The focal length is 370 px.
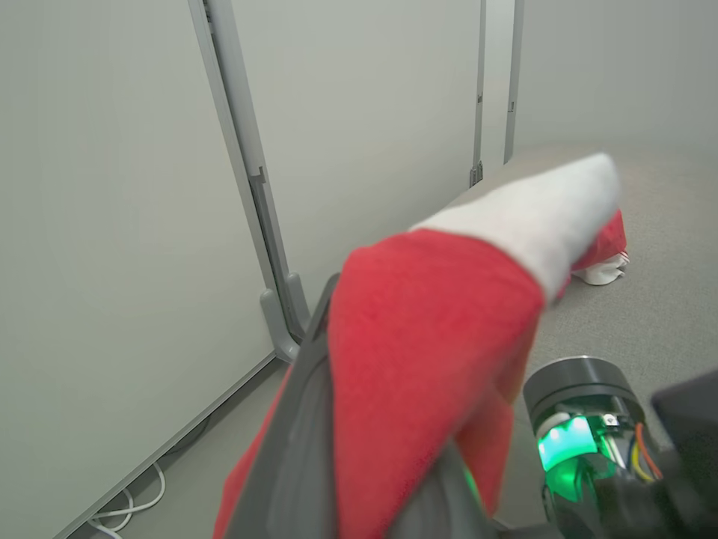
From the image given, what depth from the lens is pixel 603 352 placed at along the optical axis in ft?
1.298

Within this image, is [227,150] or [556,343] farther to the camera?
[227,150]

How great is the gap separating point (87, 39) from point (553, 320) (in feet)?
2.297

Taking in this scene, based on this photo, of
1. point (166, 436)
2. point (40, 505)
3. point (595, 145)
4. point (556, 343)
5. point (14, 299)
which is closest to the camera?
point (556, 343)

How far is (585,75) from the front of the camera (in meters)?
1.115

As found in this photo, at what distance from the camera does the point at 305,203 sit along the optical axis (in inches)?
32.96

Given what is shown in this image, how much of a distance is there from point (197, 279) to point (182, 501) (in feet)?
1.366

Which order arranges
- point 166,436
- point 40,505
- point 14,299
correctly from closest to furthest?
1. point 14,299
2. point 40,505
3. point 166,436

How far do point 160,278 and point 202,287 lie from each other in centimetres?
8.3

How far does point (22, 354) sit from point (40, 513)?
27.0cm

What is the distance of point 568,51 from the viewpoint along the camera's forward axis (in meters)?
1.110

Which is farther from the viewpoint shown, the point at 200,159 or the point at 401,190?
the point at 401,190

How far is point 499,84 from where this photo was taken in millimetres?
1305

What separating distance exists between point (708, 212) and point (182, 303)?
0.965 meters

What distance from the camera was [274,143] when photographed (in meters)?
0.727

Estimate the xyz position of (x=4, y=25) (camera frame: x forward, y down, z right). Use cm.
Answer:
(38.6, -28.1, -41.0)

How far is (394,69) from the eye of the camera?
95.1 cm

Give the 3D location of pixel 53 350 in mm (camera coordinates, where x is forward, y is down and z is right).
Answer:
(513, 116, -436)

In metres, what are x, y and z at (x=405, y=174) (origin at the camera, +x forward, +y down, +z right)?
(1.132, -0.300, 0.149)

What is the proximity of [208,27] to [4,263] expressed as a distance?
0.456 m

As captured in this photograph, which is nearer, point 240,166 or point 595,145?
point 240,166

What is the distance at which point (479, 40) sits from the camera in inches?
49.93

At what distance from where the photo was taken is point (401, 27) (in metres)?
0.922
